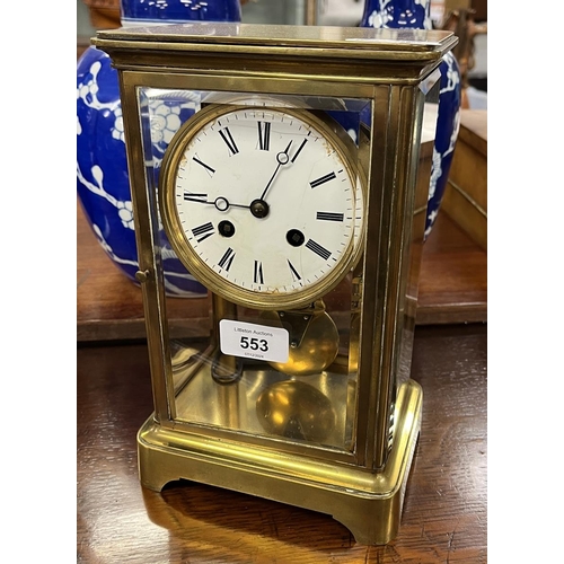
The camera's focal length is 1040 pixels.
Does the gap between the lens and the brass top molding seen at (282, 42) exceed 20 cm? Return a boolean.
True
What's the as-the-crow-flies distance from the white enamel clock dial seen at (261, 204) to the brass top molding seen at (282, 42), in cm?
8.5 cm
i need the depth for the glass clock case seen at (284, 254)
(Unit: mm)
Roughly 536 mm from the viewpoint.
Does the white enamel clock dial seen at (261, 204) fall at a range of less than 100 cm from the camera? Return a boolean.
True
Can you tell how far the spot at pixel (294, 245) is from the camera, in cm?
It's about 53.2 cm away.
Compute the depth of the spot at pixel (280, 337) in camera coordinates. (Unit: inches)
The spot at pixel (280, 337) sits about 22.2 in away.
